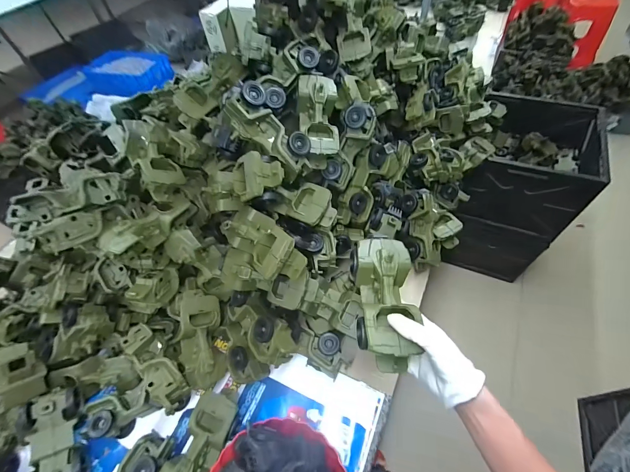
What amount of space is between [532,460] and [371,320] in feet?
0.699

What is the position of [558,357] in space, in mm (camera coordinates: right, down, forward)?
(1020, 509, 1239)

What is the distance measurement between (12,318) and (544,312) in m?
1.769

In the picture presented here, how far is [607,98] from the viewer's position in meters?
1.747

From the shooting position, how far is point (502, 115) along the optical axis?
3.363 ft

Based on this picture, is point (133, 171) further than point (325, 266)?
Yes

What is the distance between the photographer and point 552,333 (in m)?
1.269

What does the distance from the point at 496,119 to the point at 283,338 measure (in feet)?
3.375

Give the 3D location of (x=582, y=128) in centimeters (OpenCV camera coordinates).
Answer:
(110.7, -44.6, 122.7)

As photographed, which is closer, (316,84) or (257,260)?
(257,260)

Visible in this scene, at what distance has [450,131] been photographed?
84.4cm

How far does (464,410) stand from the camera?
13.93 inches

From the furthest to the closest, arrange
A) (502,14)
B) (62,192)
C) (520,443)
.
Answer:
(502,14), (62,192), (520,443)

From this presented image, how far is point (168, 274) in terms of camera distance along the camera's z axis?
0.625 m

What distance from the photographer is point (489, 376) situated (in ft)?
4.271

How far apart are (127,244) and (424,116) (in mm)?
740

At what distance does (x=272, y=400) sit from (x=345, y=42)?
0.831 metres

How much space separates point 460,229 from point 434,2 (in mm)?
1431

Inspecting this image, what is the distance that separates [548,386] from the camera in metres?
1.234

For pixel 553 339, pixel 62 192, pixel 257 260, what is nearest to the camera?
pixel 257 260

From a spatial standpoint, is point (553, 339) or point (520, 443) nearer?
point (520, 443)

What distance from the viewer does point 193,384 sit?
0.551m

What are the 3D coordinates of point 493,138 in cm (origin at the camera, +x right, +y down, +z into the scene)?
(77.4, -42.2, 128.2)
